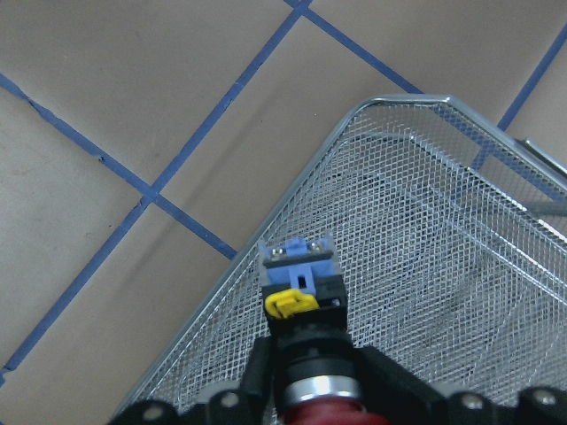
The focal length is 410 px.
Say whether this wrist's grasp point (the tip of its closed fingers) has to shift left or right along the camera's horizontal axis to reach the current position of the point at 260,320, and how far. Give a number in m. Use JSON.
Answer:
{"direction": "left", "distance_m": 0.033}

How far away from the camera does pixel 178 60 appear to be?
15.90 inches

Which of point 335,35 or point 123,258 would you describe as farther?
point 335,35

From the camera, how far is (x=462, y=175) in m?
0.293

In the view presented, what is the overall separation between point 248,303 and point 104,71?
0.859 ft

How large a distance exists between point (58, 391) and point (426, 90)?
44.9 centimetres

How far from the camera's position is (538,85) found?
42.3cm

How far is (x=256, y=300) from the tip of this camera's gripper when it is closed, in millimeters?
203

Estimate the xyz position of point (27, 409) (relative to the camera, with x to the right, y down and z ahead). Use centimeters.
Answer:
(-22.8, 17.4, 36.1)

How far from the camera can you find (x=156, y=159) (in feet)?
1.287

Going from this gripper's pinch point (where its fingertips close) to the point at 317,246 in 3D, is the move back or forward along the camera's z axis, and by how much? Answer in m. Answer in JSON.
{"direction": "forward", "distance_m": 0.019}

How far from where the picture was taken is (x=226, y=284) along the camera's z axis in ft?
0.751

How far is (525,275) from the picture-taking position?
1.241 feet

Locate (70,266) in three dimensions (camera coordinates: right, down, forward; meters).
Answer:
(-0.196, 0.049, 0.376)

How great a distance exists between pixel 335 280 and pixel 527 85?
0.378 meters

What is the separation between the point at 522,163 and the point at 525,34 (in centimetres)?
29.1

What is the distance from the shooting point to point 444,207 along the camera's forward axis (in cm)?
38.2

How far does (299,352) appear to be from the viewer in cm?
14.6

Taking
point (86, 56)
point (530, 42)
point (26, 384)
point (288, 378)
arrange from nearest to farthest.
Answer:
1. point (288, 378)
2. point (26, 384)
3. point (86, 56)
4. point (530, 42)

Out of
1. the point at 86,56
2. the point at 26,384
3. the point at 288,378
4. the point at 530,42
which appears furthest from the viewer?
the point at 530,42

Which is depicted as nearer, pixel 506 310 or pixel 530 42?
pixel 506 310

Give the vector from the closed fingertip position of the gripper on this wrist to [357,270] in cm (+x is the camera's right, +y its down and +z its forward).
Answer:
(5.4, -0.6, 21.2)

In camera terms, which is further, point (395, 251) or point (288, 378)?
point (395, 251)

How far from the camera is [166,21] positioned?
0.407 metres

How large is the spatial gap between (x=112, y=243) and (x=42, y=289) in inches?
2.94

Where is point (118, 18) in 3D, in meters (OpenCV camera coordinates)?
(-0.164, -0.193, 0.404)

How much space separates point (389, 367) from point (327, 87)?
1.088 feet
